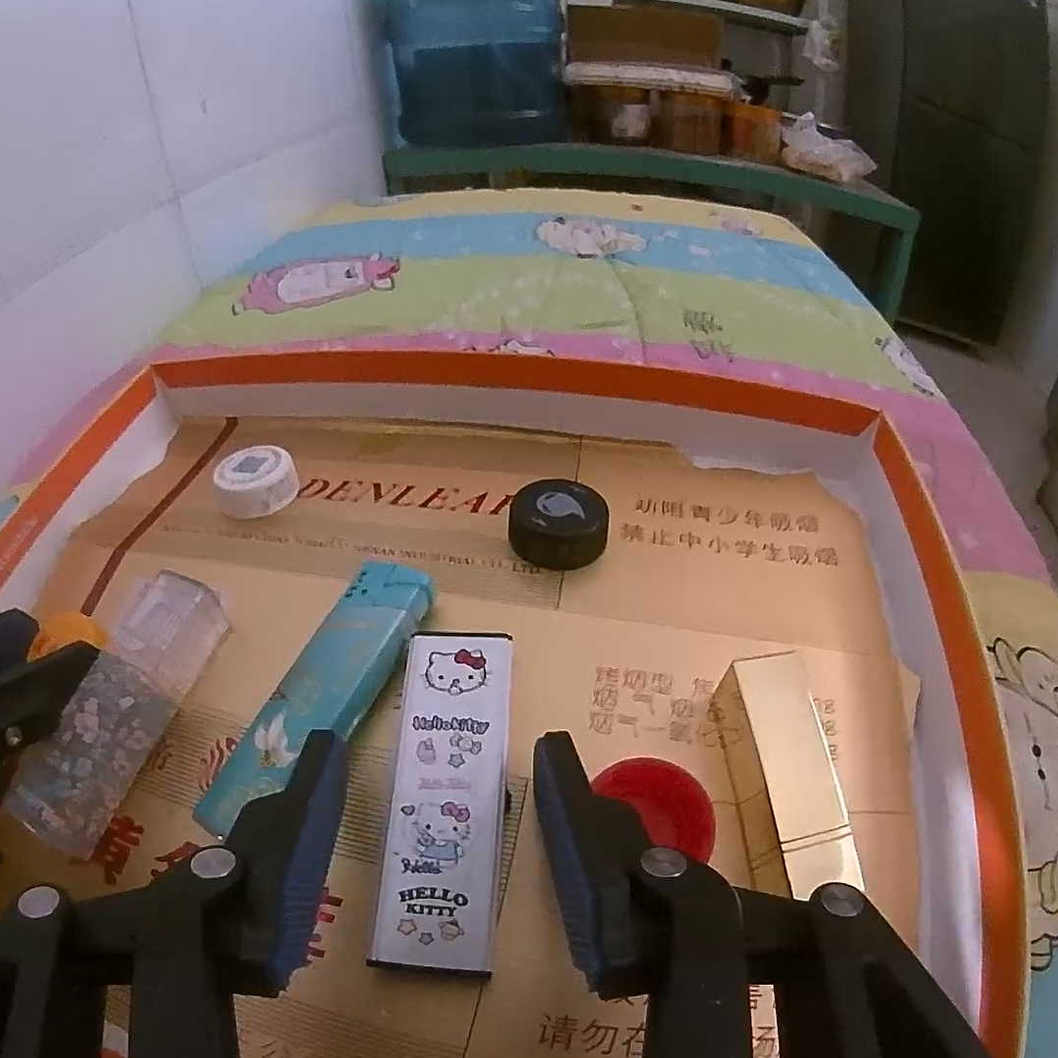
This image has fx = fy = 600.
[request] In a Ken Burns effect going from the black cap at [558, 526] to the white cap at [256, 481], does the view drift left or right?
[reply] Left
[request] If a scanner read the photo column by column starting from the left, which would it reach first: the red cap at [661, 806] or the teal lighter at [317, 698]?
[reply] The teal lighter
